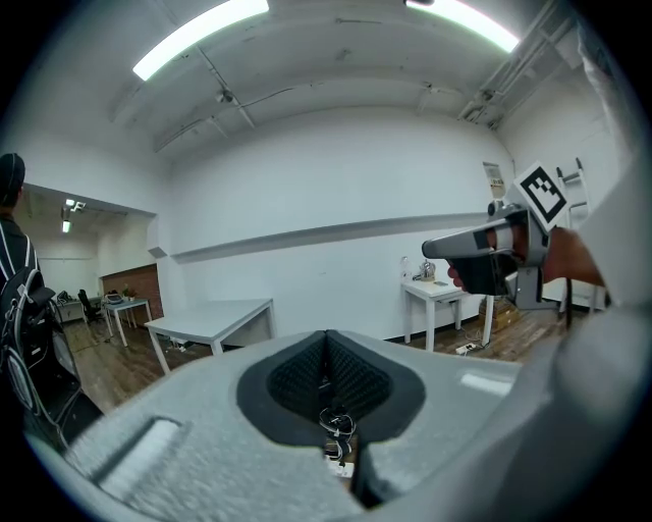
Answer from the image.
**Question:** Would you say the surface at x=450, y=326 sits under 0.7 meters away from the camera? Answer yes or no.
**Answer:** No

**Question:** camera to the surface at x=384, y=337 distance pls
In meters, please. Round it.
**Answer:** About 1.71 meters

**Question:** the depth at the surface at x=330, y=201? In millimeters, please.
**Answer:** About 1601 millimeters

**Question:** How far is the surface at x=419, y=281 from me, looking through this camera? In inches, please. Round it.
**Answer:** About 62 inches

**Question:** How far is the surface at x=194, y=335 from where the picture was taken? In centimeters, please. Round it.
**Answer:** About 82 centimeters

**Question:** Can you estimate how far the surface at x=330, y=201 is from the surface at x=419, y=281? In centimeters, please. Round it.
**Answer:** About 134 centimeters

